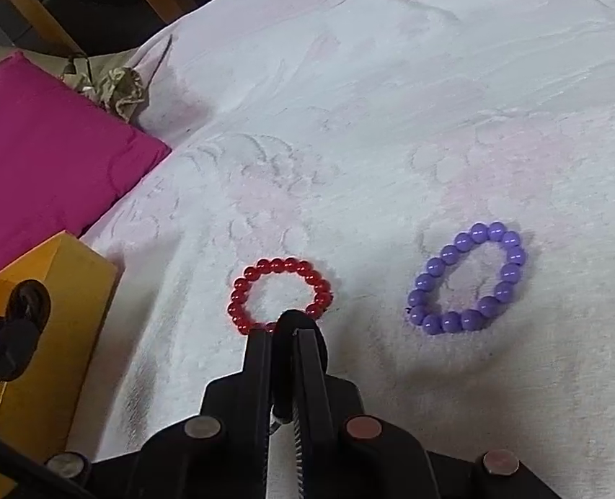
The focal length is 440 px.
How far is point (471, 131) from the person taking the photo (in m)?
0.25

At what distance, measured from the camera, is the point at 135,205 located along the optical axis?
1.529 ft

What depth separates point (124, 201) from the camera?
1.673 feet

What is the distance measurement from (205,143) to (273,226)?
21.3 cm

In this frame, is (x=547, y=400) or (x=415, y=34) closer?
(x=547, y=400)

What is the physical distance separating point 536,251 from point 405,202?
8.6 cm

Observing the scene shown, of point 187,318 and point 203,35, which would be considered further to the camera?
point 203,35

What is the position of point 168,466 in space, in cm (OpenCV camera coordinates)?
(-2.4, 3.9, 6.9)

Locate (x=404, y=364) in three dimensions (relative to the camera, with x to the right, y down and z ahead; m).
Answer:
(0.044, 0.052, 0.191)

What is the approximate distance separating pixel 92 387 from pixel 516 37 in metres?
0.42

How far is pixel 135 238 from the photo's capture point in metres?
0.41

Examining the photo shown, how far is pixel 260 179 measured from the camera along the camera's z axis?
0.34 metres

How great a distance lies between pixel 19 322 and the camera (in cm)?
18.7

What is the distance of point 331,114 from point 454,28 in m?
0.14

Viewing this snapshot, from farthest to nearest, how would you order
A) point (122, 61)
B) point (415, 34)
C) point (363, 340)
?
1. point (122, 61)
2. point (415, 34)
3. point (363, 340)

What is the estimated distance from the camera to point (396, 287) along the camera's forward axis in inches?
8.72

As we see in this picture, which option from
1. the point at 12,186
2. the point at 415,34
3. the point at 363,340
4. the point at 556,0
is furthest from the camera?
the point at 12,186

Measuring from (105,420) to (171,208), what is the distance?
21.2 centimetres

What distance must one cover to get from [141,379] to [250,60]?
1.391 ft

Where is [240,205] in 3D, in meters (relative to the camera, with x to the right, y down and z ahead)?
(-0.051, -0.033, 0.334)

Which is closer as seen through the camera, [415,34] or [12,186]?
[415,34]

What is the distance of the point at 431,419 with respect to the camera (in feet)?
0.55

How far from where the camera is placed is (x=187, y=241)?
1.137ft
